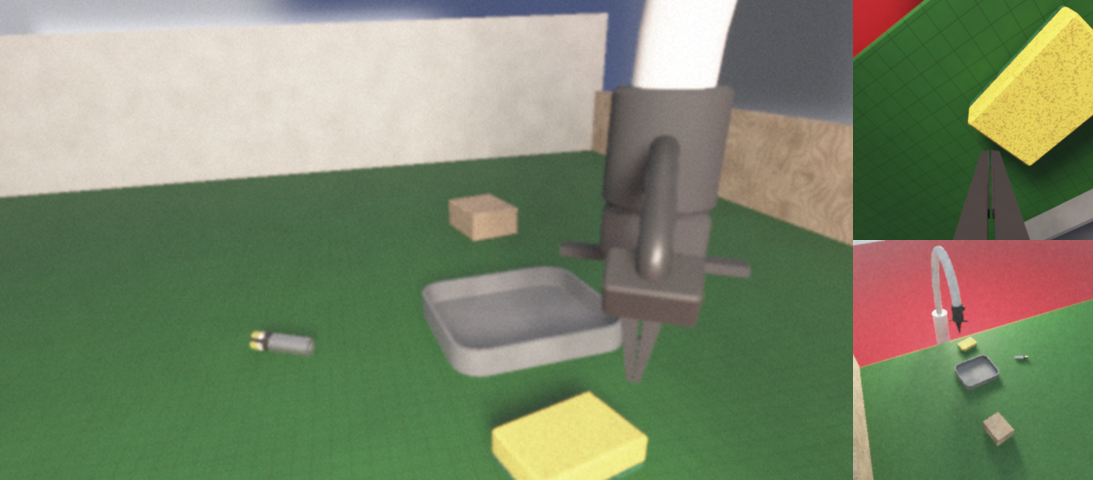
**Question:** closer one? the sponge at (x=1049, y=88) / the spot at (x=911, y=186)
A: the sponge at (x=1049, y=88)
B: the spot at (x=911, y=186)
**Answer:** A: the sponge at (x=1049, y=88)

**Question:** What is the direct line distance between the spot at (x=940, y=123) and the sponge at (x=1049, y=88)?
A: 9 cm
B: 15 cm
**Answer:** A: 9 cm

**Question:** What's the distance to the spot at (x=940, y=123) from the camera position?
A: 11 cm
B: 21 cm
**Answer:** B: 21 cm

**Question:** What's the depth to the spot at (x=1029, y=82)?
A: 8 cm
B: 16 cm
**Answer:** B: 16 cm

